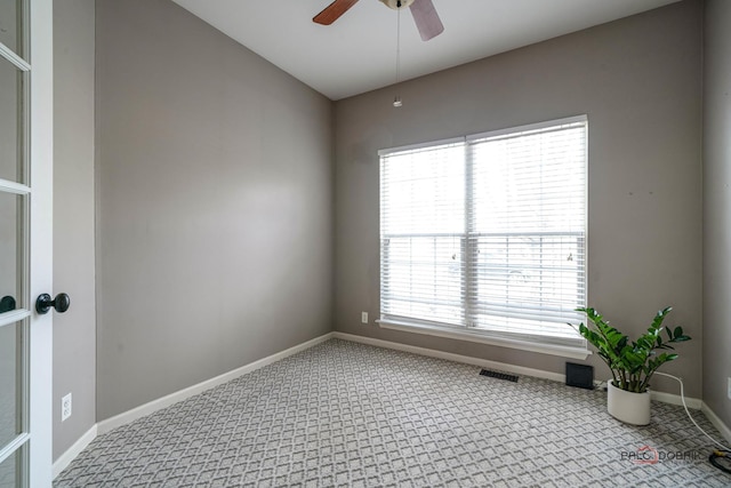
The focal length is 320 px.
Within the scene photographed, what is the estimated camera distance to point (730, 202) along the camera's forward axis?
1.89 meters

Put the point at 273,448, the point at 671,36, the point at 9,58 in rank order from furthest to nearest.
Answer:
the point at 671,36 → the point at 273,448 → the point at 9,58

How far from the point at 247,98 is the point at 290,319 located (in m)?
2.19

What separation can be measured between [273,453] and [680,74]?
12.2 ft

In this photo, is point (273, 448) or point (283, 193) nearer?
point (273, 448)

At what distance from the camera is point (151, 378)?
7.25 ft

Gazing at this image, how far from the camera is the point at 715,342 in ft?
6.77

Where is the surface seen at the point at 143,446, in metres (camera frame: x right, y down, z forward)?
(-1.28, 1.17, 1.85)

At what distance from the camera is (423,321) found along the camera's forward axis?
339 centimetres

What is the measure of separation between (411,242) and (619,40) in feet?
7.77

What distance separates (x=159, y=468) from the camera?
167 cm

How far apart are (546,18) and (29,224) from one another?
339cm

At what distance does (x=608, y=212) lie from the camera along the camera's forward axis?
2527 mm

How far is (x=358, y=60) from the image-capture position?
10.2 feet

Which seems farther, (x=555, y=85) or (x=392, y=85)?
(x=392, y=85)

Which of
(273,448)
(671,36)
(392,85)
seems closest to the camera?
(273,448)

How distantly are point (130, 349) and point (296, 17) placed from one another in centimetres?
269

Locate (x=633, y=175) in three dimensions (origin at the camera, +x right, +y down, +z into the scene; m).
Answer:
(2.05, -0.52, 2.45)

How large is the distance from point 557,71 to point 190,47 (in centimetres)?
299

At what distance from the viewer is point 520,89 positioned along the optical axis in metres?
2.87

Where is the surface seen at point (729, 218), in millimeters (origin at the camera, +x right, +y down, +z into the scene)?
(2170, -150, 1907)

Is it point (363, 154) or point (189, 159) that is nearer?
point (189, 159)

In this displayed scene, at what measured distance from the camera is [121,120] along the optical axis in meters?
2.06
